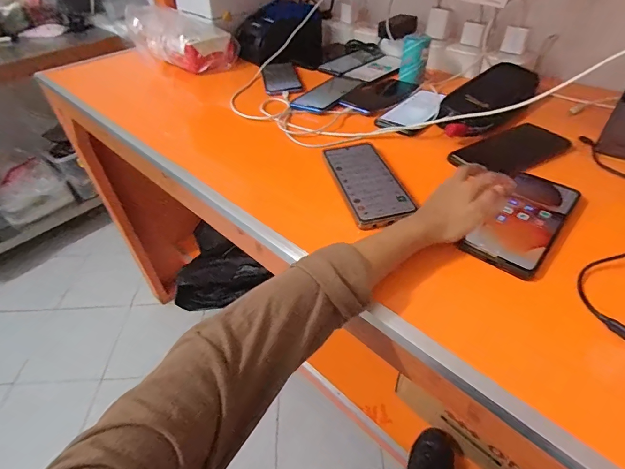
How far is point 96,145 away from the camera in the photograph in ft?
3.305

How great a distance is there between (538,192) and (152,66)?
890 mm

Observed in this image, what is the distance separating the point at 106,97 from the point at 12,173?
0.895 metres

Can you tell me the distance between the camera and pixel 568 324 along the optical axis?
0.328 m

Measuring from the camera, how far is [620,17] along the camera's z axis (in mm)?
698

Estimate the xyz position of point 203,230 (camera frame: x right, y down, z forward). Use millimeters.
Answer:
(-414, -15, 1376)

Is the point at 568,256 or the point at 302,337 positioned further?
the point at 568,256

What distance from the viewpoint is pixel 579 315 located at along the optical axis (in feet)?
1.082

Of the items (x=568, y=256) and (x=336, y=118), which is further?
(x=336, y=118)

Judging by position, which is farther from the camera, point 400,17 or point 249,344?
point 400,17

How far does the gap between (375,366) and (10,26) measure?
1987 mm

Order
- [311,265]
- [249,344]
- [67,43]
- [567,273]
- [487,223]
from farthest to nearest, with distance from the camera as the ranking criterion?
[67,43]
[487,223]
[567,273]
[311,265]
[249,344]

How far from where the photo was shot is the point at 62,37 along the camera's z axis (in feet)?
4.886

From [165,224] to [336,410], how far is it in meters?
0.834

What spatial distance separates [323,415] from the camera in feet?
3.543

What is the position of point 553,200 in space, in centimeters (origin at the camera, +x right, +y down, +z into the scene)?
(28.7, -4.1, 43.2)

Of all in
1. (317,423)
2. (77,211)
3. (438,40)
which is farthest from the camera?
(77,211)

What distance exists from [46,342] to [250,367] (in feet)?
5.413

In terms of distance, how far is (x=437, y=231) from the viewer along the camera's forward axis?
0.358 metres

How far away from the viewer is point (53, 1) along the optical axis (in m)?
1.498

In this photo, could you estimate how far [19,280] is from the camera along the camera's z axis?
5.251 ft

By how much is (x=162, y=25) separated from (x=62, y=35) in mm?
1000

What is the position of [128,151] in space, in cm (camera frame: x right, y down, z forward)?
(-37.8, -17.0, 74.5)
